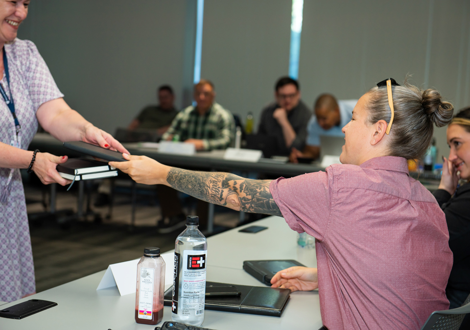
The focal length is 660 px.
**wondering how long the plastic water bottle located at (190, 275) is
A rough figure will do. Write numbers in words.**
Twenty-six centimetres

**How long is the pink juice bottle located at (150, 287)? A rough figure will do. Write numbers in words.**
Eighteen centimetres

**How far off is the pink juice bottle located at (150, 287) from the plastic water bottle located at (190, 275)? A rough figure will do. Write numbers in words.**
Ten centimetres

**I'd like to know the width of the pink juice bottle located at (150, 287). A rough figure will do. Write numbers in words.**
Six centimetres

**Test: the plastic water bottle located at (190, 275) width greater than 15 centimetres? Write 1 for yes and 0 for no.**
0

